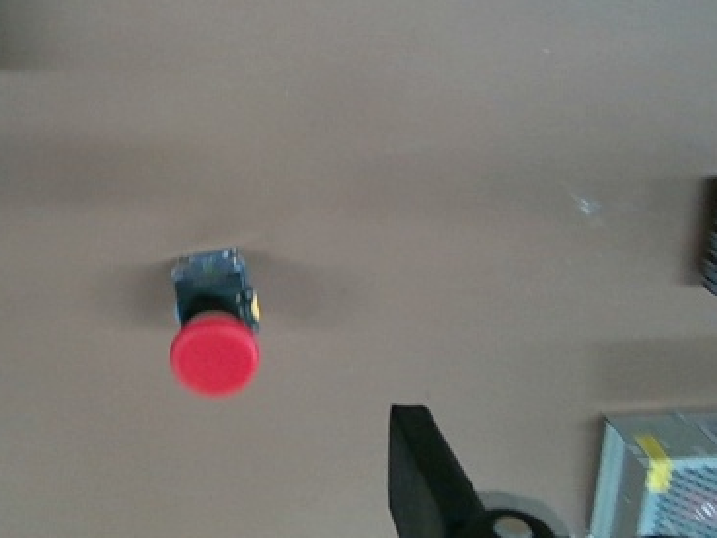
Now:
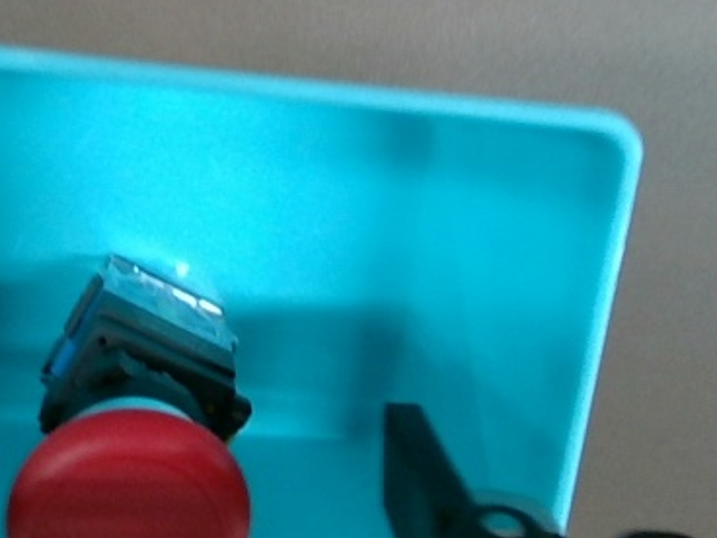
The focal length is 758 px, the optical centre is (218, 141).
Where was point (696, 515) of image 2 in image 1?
[129, 74]
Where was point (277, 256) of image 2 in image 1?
out of view
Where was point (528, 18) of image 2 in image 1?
out of view
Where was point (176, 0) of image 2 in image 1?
out of view
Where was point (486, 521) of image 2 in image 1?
on the gripper
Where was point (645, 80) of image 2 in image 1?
out of view
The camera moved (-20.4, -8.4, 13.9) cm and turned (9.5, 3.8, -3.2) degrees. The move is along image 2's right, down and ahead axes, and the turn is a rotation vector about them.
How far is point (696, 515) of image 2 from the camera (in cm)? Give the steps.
Match in image 1: (129, 74)
Lens distortion: small
With the camera's turn undone = (129, 74) rotated by (-9.5, -3.8, 3.2) degrees = (78, 194)
Parallax in x = 78 - 696 = -618 px
Pixels from centre = 78 - 218 = -140 px
Depth = (focal length × move right - pixels from centre × move ahead) / parallax = (758 × (-20.4) - (-140) × 13.9) / (-618) = (-15463.2 - (-1946)) / (-618) = -13517.2 / (-618) = 21.9 cm
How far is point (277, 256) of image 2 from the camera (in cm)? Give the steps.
Match in image 1: out of view, so can't triangulate
Estimated depth ≈ 19.3 cm
